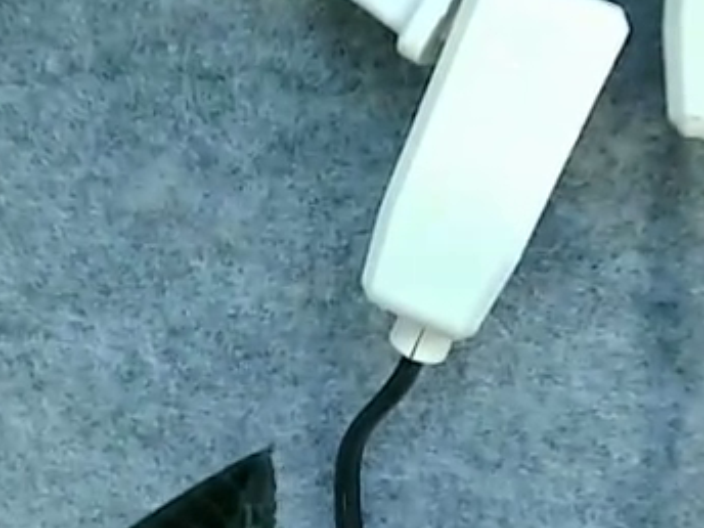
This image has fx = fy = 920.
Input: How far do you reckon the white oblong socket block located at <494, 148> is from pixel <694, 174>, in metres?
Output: 0.046
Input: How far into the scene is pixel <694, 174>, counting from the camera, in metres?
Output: 0.164
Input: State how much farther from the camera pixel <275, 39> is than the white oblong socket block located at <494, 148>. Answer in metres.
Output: 0.033
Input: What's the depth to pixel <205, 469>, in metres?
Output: 0.187
